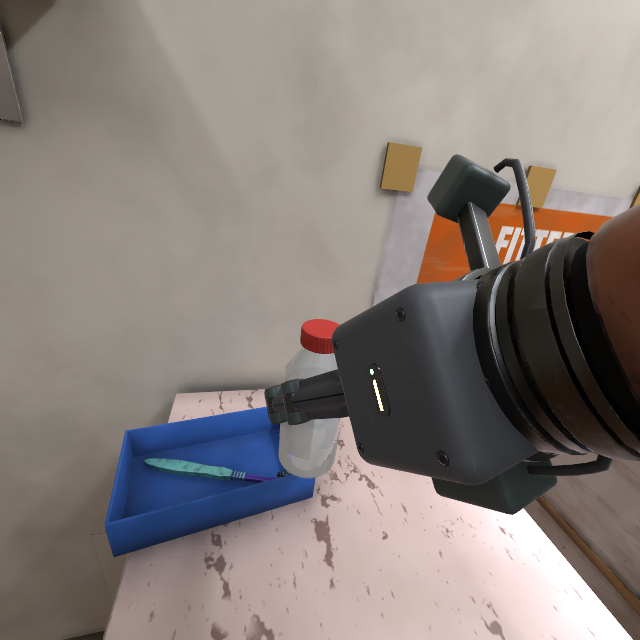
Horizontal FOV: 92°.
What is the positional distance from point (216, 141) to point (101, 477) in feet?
1.860

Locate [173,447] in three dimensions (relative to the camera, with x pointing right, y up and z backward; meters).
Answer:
(-0.179, -0.156, -0.374)

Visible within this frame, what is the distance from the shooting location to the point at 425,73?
14.66 inches

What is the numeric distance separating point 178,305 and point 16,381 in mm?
245

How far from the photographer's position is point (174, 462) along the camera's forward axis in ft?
1.148

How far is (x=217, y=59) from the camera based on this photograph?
1.062 feet

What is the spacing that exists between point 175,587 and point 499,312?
1.089 feet

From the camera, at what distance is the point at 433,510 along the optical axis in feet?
1.131

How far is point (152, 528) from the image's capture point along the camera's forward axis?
27.3 centimetres

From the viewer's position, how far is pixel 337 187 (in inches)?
16.00

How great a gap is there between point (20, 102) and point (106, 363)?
1.018 feet

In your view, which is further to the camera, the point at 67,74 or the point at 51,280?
the point at 51,280

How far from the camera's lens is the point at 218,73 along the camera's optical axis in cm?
32.9

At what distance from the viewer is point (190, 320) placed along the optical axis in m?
0.439

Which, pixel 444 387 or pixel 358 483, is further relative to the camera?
pixel 358 483

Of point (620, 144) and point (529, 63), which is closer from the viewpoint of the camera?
point (529, 63)

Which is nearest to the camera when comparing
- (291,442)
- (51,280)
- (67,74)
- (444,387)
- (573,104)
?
(444,387)

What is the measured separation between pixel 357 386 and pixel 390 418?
1.9cm

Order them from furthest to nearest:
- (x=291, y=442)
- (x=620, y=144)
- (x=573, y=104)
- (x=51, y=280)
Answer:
(x=620, y=144)
(x=573, y=104)
(x=51, y=280)
(x=291, y=442)

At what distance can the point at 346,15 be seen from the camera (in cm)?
33.2

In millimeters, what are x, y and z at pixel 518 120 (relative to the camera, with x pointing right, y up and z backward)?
(275, 276, -422)

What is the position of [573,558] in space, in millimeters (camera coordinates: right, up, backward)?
(553, -521, -666)

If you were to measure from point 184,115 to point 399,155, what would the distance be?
262 mm
